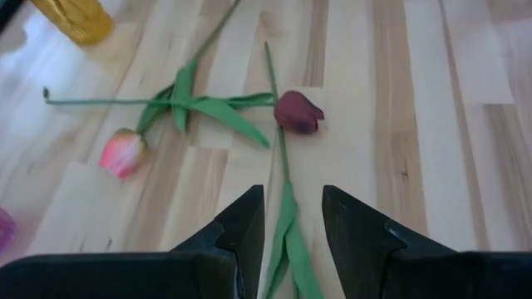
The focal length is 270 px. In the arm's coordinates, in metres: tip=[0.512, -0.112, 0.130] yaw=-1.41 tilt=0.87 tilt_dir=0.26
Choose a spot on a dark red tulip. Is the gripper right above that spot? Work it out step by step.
Dark red tulip: pixel (296, 112)
Where the gripper would land: (299, 251)
Gap right in the picture ≈ 0.003 m
Gap up in the picture ≈ 0.115 m
Picture right, in the arm's axes = (cos(yaw), sin(yaw)) = (cos(-1.41), sin(-1.41)) = (0.160, -0.987)
Picture up, in the arm's axes = (-sin(yaw), cos(yaw)) = (0.987, 0.160)
Move = gap right * picture right + gap up * picture up = 0.003 * (0.160, -0.987) + 0.115 * (0.987, 0.160) = (0.114, 0.015) m
Target = tip + move = (0.512, -0.112) + (0.114, 0.015) = (0.626, -0.097) m
Distance to move = sqrt(0.114^2 + 0.015^2) = 0.115 m
Lined up (within 0.02 m)? 0.115 >= 0.02, so no
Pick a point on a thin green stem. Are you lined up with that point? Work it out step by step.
Thin green stem: pixel (267, 46)
Where the gripper would land: (299, 251)
Gap right in the picture ≈ -0.026 m
Gap up in the picture ≈ 0.231 m
Picture right, in the arm's axes = (cos(yaw), sin(yaw)) = (cos(-1.41), sin(-1.41)) = (0.160, -0.987)
Picture up, in the arm's axes = (-sin(yaw), cos(yaw)) = (0.987, 0.160)
Move = gap right * picture right + gap up * picture up = -0.026 * (0.160, -0.987) + 0.231 * (0.987, 0.160) = (0.224, 0.063) m
Target = tip + move = (0.512, -0.112) + (0.224, 0.063) = (0.736, -0.049) m
Distance to move = sqrt(0.224^2 + 0.063^2) = 0.233 m
Lined up (within 0.02 m)? 0.233 >= 0.02, so no
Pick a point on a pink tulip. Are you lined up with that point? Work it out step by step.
Pink tulip: pixel (126, 148)
Where the gripper would land: (299, 251)
Gap right in the picture ≈ -0.158 m
Gap up in the picture ≈ 0.090 m
Picture right, in the arm's axes = (cos(yaw), sin(yaw)) = (cos(-1.41), sin(-1.41)) = (0.160, -0.987)
Picture up, in the arm's axes = (-sin(yaw), cos(yaw)) = (0.987, 0.160)
Move = gap right * picture right + gap up * picture up = -0.158 * (0.160, -0.987) + 0.090 * (0.987, 0.160) = (0.064, 0.170) m
Target = tip + move = (0.512, -0.112) + (0.064, 0.170) = (0.576, 0.058) m
Distance to move = sqrt(0.064^2 + 0.170^2) = 0.182 m
Lined up (within 0.02 m)? 0.182 >= 0.02, so no
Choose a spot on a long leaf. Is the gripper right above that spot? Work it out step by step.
Long leaf: pixel (213, 107)
Where the gripper would land: (299, 251)
Gap right in the picture ≈ -0.080 m
Gap up in the picture ≈ 0.138 m
Picture right, in the arm's axes = (cos(yaw), sin(yaw)) = (cos(-1.41), sin(-1.41)) = (0.160, -0.987)
Picture up, in the arm's axes = (-sin(yaw), cos(yaw)) = (0.987, 0.160)
Move = gap right * picture right + gap up * picture up = -0.080 * (0.160, -0.987) + 0.138 * (0.987, 0.160) = (0.123, 0.101) m
Target = tip + move = (0.512, -0.112) + (0.123, 0.101) = (0.635, -0.011) m
Distance to move = sqrt(0.123^2 + 0.101^2) = 0.159 m
Lined up (within 0.02 m)? 0.159 >= 0.02, so no
